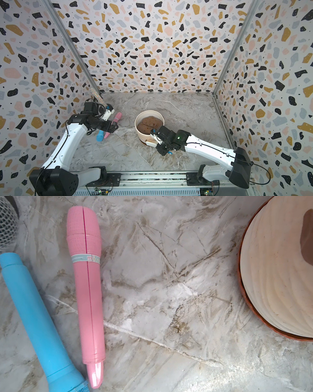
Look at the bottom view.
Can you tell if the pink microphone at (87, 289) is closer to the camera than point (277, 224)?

no

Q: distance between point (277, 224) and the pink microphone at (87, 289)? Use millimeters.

233 millimeters

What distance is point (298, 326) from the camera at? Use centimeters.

18 centimeters

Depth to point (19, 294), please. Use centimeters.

24 centimeters

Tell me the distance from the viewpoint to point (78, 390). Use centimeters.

22 centimeters

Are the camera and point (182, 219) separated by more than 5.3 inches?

yes

